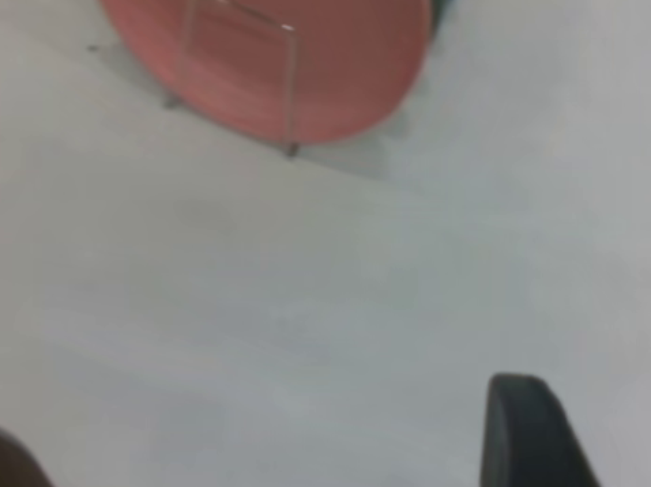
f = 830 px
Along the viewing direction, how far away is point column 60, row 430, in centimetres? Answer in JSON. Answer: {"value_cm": 40.9}
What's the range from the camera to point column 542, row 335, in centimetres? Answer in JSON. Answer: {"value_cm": 48.0}
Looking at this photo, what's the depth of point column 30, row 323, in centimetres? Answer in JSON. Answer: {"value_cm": 43.3}
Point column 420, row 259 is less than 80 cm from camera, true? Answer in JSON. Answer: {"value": true}
